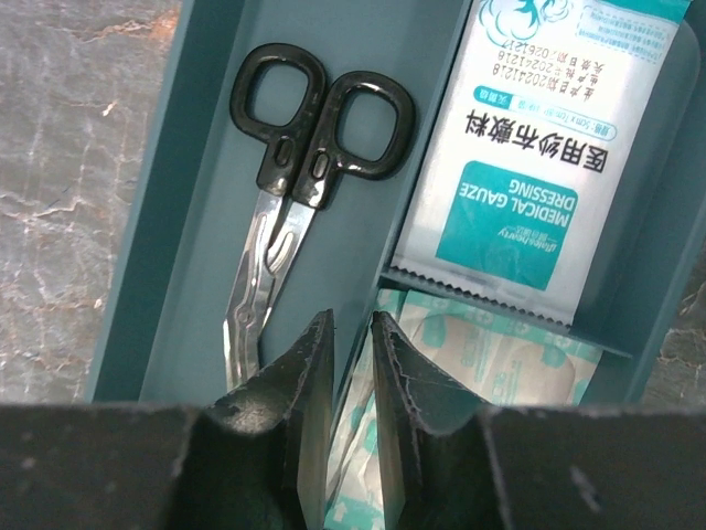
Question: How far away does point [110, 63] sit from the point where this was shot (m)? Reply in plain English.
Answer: The camera is separated from point [110, 63] by 0.172 meters.

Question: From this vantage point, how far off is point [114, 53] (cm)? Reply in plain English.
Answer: Point [114, 53] sits 17.1 centimeters from the camera.

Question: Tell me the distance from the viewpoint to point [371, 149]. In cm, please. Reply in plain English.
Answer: Relative to the camera, point [371, 149] sits at a depth of 16.1 centimeters.

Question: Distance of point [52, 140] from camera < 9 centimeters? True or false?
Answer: false

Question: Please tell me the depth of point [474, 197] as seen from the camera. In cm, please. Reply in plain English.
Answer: The distance between the lens and point [474, 197] is 14.3 centimeters.

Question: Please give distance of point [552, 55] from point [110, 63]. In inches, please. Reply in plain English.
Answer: The 3D distance between point [552, 55] and point [110, 63] comes to 5.9 inches.

